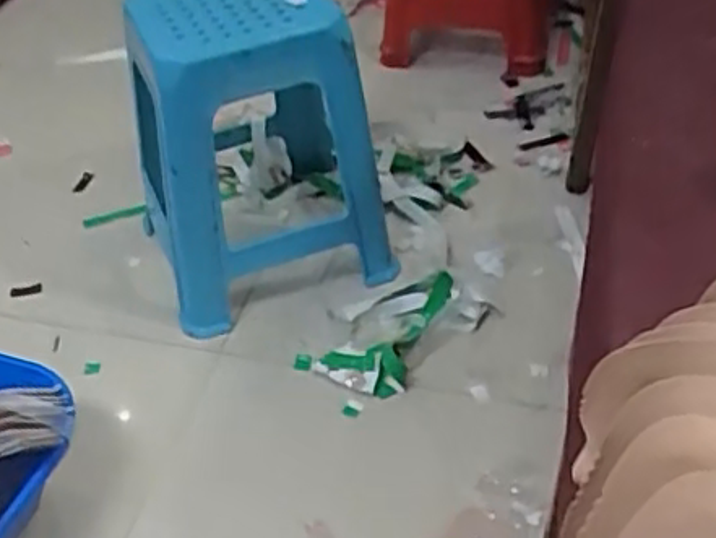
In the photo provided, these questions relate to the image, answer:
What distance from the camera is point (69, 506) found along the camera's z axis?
1.22 metres

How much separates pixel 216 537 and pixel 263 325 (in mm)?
351

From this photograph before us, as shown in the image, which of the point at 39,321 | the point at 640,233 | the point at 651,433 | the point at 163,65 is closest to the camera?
the point at 651,433

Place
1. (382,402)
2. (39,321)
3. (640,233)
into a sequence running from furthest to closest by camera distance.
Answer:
1. (39,321)
2. (382,402)
3. (640,233)

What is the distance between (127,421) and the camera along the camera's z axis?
135.2 cm

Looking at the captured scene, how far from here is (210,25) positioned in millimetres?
1247

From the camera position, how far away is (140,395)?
1.37 m

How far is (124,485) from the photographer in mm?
1260

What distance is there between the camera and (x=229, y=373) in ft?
4.55

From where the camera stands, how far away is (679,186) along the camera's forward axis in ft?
1.90

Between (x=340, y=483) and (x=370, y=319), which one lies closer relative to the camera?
(x=340, y=483)

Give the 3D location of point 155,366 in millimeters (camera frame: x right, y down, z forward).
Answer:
(-316, 152, 1389)

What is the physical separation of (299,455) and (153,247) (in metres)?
0.52

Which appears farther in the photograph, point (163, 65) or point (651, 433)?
point (163, 65)

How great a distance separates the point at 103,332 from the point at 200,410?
217 millimetres

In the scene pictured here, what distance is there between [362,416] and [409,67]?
3.262ft

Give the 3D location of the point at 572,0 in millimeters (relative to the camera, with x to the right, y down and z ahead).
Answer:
(466, -586, 2027)

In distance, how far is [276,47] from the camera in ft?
4.04

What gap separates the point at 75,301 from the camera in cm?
147.9

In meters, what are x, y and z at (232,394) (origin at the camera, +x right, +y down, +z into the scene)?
(-0.189, 0.189, 1.355)

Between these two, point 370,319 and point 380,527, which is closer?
point 380,527

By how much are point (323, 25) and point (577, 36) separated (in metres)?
1.09

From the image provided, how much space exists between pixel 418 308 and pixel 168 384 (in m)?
0.41
